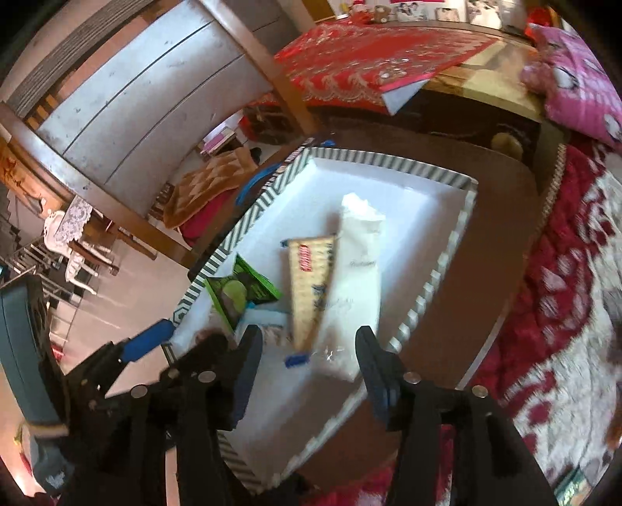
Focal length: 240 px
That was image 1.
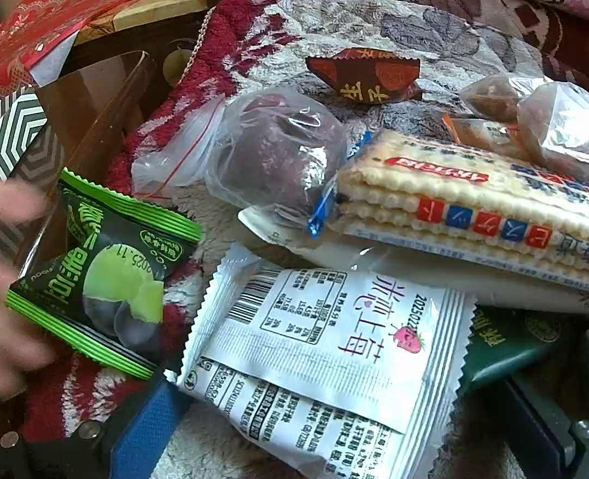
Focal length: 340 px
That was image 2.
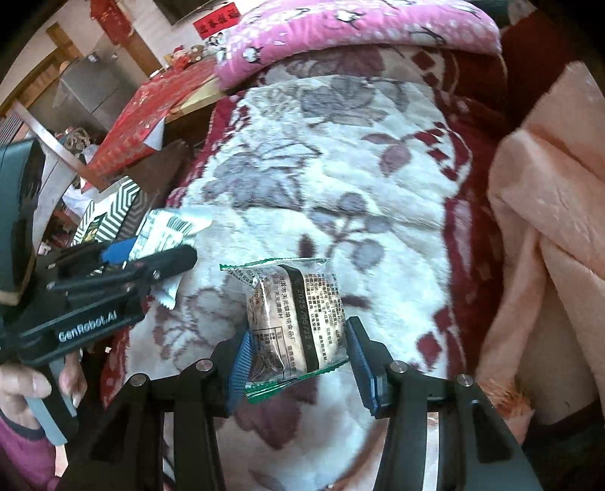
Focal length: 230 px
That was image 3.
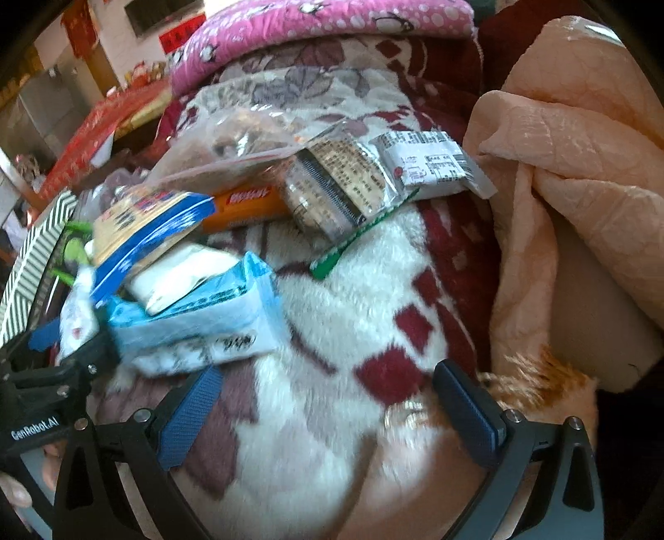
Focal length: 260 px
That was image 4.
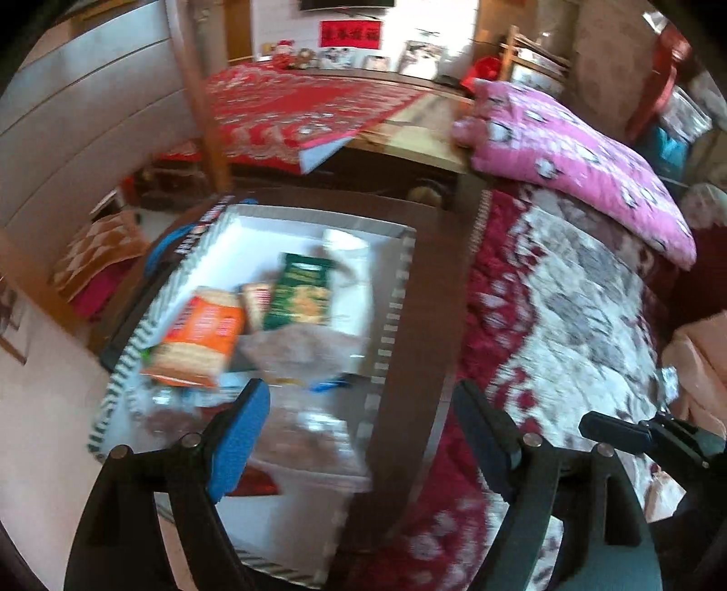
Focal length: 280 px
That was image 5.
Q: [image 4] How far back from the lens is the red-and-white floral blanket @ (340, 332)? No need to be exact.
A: 12 cm from the camera.
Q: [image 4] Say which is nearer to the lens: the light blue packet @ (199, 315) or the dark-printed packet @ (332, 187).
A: Looks like the light blue packet.
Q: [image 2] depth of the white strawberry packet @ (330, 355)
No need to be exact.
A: Depth: 8 cm.
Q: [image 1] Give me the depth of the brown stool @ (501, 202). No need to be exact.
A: 18 cm or so.
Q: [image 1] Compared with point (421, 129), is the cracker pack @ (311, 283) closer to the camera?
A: Yes
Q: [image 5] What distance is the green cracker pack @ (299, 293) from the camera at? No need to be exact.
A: 24 cm, roughly.
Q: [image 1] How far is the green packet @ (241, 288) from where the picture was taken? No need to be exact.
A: It's about 21 cm away.
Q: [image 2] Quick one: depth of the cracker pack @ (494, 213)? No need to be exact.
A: 7 cm from the camera.
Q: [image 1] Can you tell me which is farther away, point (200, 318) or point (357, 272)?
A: Point (200, 318) lies farther out.
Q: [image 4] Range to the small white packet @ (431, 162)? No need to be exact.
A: Maybe 13 cm.
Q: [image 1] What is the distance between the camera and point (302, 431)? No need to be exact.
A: Its depth is about 17 cm.
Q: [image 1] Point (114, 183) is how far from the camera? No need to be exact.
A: That's 24 cm.
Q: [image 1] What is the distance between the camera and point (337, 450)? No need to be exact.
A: Its depth is about 15 cm.
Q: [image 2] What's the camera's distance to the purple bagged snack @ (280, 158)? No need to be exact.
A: Roughly 11 cm from the viewpoint.
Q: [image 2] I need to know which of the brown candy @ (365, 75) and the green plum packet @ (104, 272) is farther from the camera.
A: The brown candy, I'd say.
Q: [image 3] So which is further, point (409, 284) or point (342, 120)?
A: It would be point (342, 120).
